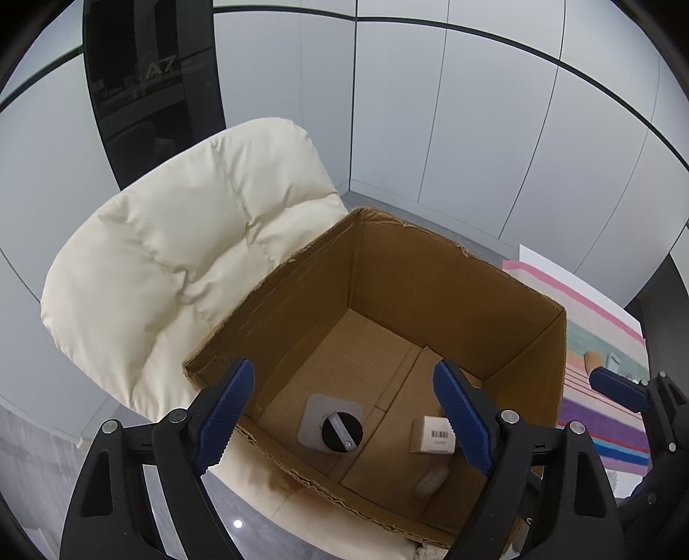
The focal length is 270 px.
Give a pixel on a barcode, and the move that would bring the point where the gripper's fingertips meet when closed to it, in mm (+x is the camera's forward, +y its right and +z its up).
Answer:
(434,434), offset (168, 122, -154)

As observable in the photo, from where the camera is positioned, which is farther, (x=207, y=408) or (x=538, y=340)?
(x=538, y=340)

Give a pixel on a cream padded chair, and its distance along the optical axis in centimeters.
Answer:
(180, 267), 31.0 centimeters

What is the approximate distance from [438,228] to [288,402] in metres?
1.218

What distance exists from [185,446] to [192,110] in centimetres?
81.1

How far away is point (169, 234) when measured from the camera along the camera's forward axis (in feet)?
0.936

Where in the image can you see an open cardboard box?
(529, 362)

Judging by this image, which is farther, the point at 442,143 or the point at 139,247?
the point at 442,143

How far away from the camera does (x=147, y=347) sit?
0.811 ft

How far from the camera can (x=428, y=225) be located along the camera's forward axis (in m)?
1.314

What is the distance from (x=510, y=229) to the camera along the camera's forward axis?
3.554ft

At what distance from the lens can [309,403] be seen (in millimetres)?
338

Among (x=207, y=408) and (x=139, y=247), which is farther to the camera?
(x=139, y=247)

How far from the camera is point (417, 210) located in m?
1.346

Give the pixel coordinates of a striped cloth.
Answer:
[603, 328]

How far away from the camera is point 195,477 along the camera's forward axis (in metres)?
0.047

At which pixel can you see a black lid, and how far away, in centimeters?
[340, 428], 30.4 centimeters

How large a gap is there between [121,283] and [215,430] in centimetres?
26.5

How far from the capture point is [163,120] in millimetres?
468

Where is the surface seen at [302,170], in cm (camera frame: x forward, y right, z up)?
(40.9, -6.8, 20.3)

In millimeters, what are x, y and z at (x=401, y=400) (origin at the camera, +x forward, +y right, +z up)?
(374, 91, -165)

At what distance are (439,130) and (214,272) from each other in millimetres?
1117
